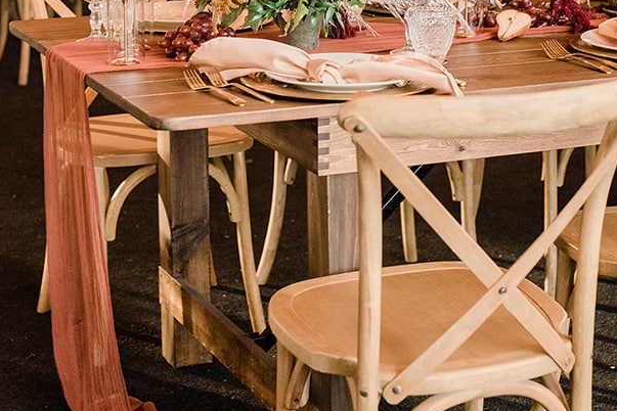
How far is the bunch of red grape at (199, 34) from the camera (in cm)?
249.4
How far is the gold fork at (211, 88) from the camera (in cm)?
223.8
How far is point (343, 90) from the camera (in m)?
2.154
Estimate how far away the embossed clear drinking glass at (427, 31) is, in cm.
236.1
